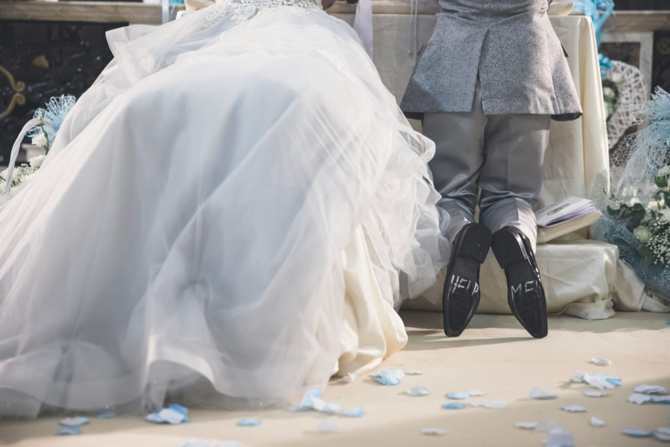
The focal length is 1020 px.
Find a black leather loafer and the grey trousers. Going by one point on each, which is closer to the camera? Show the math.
Black leather loafer: at (464, 277), depth ≈ 252.9 cm
Grey trousers: at (487, 166), depth ≈ 287.5 cm
Comparison: 252.9 < 287.5
Closer to the camera: black leather loafer
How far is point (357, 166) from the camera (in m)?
2.198
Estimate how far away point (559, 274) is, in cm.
284.2
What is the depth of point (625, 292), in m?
2.939
